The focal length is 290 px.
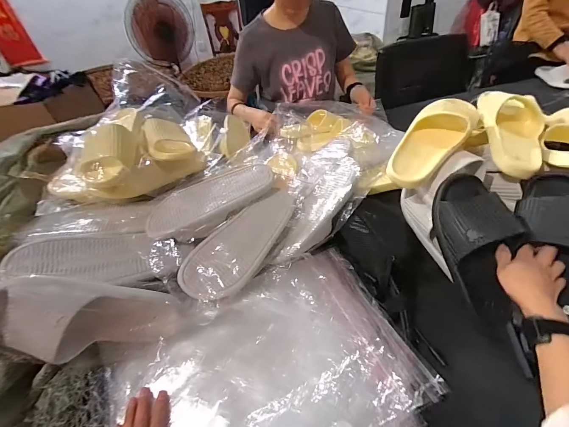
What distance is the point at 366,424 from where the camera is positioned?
363mm

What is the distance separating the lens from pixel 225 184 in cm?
57.5

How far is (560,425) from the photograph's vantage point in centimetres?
28.2

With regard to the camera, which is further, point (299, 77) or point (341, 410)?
point (299, 77)

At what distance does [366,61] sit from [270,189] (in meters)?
1.66

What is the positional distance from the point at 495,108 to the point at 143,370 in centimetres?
79.1

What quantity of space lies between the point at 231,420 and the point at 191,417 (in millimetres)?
63

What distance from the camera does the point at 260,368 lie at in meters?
0.43

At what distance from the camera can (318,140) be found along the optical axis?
3.041ft

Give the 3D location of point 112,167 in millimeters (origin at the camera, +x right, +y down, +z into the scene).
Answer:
(-342, -92, 567)

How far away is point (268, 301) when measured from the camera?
1.699 ft

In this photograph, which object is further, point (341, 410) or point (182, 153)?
point (182, 153)

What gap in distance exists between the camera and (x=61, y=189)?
537 millimetres

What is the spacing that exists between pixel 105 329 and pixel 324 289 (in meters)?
0.37

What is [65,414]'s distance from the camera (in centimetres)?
42.5

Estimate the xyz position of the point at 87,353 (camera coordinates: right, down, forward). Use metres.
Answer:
(-0.313, 0.223, 0.455)

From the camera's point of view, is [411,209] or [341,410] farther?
[411,209]

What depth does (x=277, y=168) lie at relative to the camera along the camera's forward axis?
640 mm

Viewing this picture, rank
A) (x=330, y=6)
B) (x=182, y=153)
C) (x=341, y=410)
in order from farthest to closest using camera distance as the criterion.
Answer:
(x=330, y=6)
(x=182, y=153)
(x=341, y=410)

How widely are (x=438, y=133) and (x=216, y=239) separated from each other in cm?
45.2

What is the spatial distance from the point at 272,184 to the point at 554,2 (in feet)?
4.95

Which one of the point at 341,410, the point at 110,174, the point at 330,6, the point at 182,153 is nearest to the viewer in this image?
the point at 341,410

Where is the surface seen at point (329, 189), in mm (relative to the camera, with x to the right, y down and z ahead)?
(95, -50, 601)
